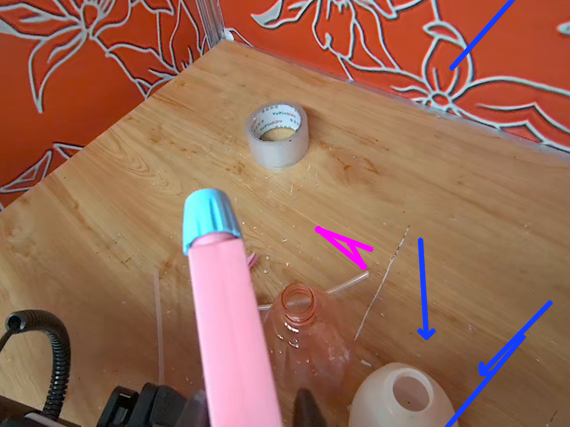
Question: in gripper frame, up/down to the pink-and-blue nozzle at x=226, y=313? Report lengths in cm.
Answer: up by 2.5

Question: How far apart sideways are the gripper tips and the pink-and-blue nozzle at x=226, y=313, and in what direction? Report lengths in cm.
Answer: left by 0.7

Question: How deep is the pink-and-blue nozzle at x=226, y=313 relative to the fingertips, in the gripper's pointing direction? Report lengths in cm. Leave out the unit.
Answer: 0.6

